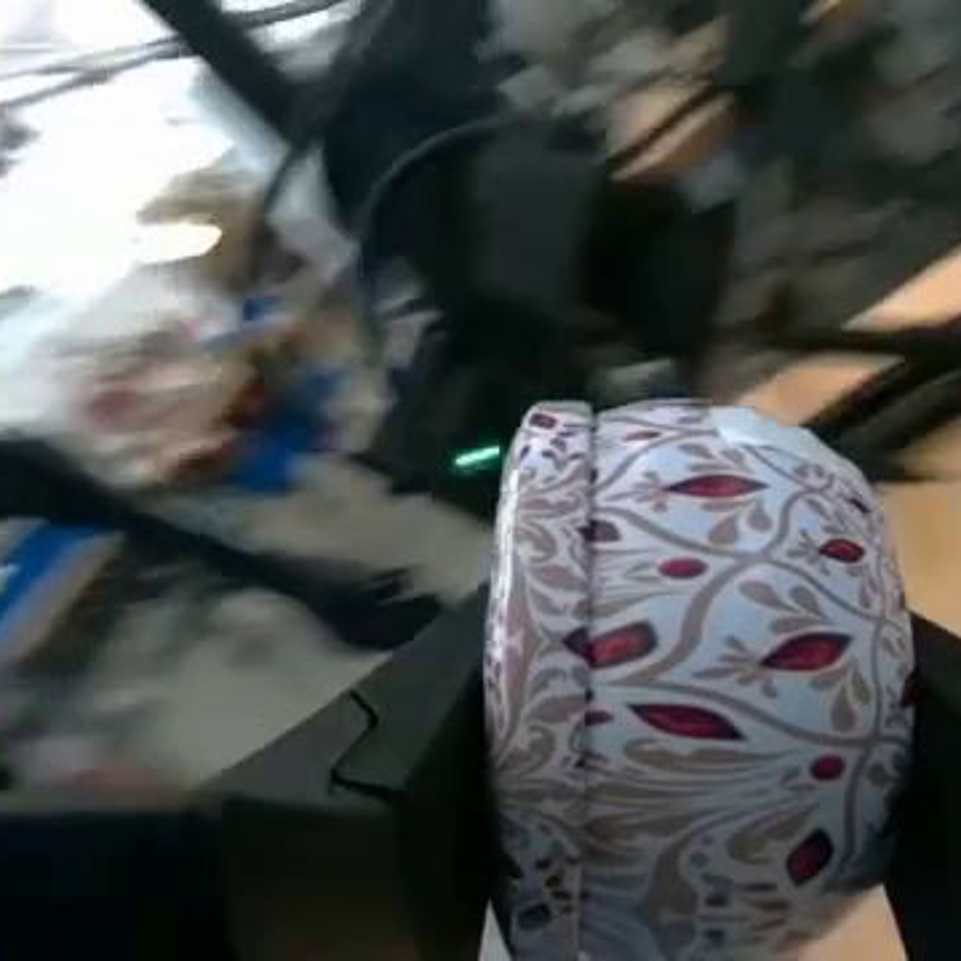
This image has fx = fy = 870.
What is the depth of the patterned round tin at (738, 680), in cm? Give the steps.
Real span ≈ 3.9 cm
Endpoints: (484, 680), (911, 680)
Span in pixels = 911 - 484 = 427 px
Distance = focal length · real span / span in pixels = 870 · 3.9 / 427 = 7.9 cm
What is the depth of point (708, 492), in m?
0.082
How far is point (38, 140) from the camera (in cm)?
341.2
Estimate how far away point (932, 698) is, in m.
0.077
